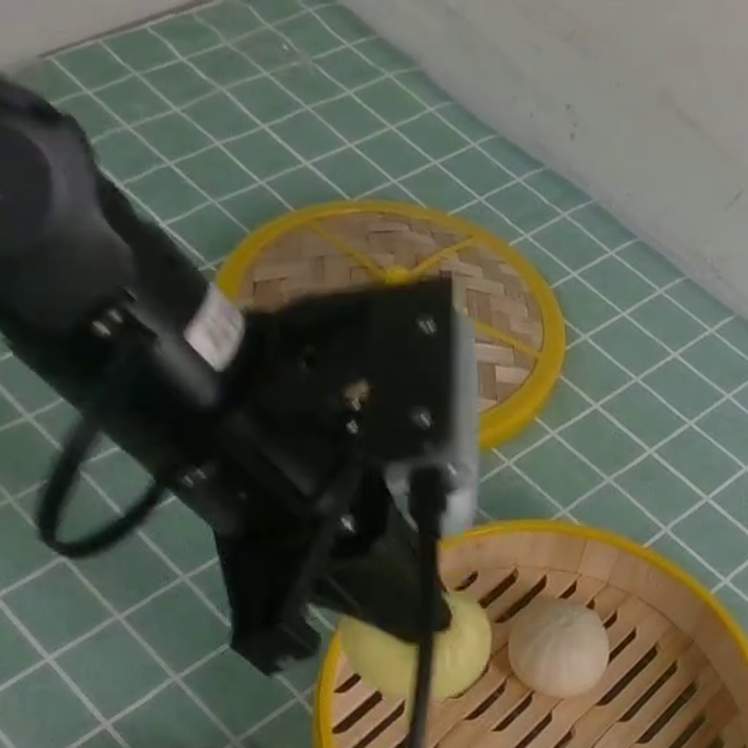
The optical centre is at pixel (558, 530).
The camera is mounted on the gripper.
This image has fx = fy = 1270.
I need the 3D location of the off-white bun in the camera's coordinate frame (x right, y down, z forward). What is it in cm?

(0.0, 6.0, 63.5)

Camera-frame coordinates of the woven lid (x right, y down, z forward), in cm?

(-2.8, -14.5, 83.8)

